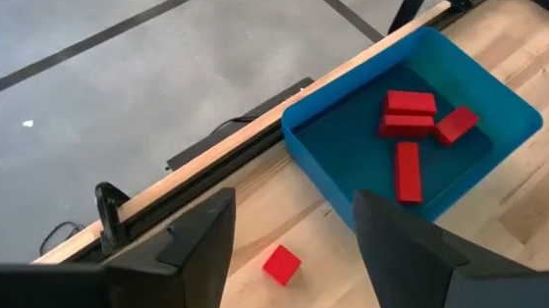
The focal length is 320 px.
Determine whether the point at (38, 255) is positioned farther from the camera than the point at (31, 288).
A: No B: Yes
B
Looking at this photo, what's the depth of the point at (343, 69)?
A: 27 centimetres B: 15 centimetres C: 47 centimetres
C
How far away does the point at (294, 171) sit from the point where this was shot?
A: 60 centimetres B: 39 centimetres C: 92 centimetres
B
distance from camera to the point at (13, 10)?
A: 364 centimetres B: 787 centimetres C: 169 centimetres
C
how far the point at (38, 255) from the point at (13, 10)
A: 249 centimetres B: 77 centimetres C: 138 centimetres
C
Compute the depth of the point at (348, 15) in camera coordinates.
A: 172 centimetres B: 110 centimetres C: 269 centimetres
A
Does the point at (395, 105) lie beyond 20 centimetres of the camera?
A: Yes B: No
A
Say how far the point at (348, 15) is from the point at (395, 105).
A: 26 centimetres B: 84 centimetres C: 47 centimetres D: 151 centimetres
D
